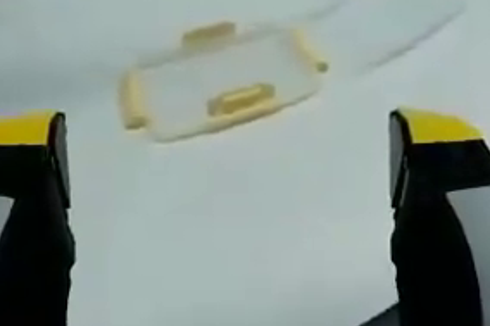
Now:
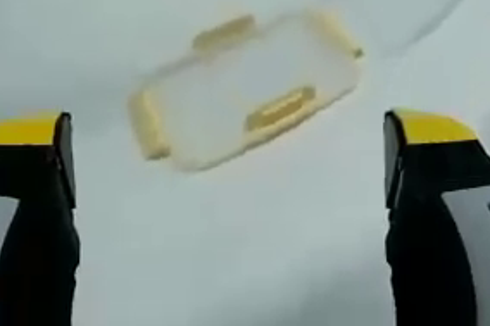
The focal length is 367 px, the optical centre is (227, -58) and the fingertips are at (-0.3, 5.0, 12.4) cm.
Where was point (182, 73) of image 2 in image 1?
[165, 65]
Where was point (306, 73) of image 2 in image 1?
[272, 77]
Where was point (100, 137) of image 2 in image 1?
[91, 106]
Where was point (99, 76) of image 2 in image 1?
[99, 58]
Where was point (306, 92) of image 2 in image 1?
[265, 89]
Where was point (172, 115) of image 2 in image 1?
[153, 95]
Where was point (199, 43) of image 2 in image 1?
[186, 39]
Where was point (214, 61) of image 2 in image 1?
[194, 58]
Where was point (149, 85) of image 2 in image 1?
[137, 71]
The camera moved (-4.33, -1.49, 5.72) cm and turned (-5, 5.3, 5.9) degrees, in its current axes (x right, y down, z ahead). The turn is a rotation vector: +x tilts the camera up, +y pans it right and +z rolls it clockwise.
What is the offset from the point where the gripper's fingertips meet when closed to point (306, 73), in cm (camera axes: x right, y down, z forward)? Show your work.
In image 1: (272, 77)
Lens distortion: small
Corrected for the turn = (272, 77) rotated by (5, -5.3, -5.9) degrees = (249, 37)
Parallax in x = 249 - 306 = -57 px
Pixels from centre = 249 - 227 = 22 px
Depth = (focal length * move right - pixels from centre * move ahead) / parallax = (367 * (-4.33) - 22 * 5.72) / (-57) = (-1589.11 - 125.84) / (-57) = -1714.95 / (-57) = 30.1 cm
Right of the camera ~ 6.9 cm
Down from the camera ~ 11.4 cm
Offset = (right, down, depth) - fingertips = (6.9, 11.4, 30.1) - (-0.3, 5.0, 12.4) = (7.2, 6.4, 17.7) cm
Would closing now pinch that exact spot? no
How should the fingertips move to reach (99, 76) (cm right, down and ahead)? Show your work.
In image 1: (99, 58)
Lens distortion: large, but it mostly cancels out here
Corrected for the turn = (99, 58) rotated by (5, -5.3, -5.9) degrees = (75, 41)
Parallax in y = 41 - 76 = -35 px
Pixels from centre = 41 - (-58) = 99 px
Depth = (focal length * move down - pixels from centre * move ahead) / parallax = (367 * (-1.49) - 99 * 5.72) / (-35) = (-546.83 - 566.28) / (-35) = -1113.11 / (-35) = 31.8 cm
Right of the camera ~ -12.2 cm
Down from the camera ~ 12.7 cm
Offset = (right, down, depth) - fingertips = (-12.2, 12.7, 31.8) - (-0.3, 5.0, 12.4) = (-11.9, 7.7, 19.4) cm
Would closing now pinch that exact spot? no
